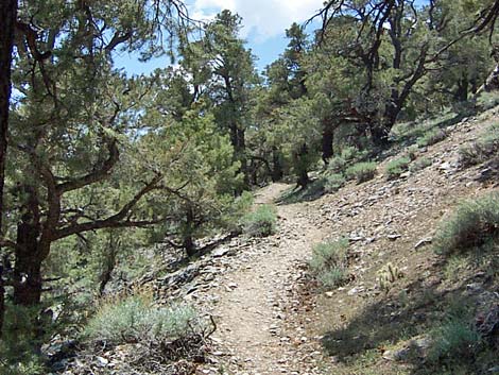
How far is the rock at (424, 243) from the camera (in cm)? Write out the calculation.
Edge pixels: (413, 246), (432, 239)
Physical size ≈ 32.0 cm
Size in pixels = √((432 − 413)² + (246 − 239)²) = 20 px
Focal length ≈ 470 px
Depth = focal length × physical size / size in pixels = 470 × 32.0 / 20 = 752.0 cm
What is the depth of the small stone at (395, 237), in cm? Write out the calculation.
Edge pixels: (387, 238), (401, 235)
Physical size ≈ 26.6 cm
Size in pixels = √((401 − 387)² + (238 − 235)²) = 14 px
Depth = focal length × physical size / size in pixels = 470 × 26.6 / 14 = 893.0 cm
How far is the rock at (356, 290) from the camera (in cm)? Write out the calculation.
Edge pixels: (347, 293), (364, 288)
Physical size ≈ 27.9 cm
Size in pixels = √((364 − 347)² + (293 − 288)²) = 18 px
Depth = focal length × physical size / size in pixels = 470 × 27.9 / 18 = 728.5 cm
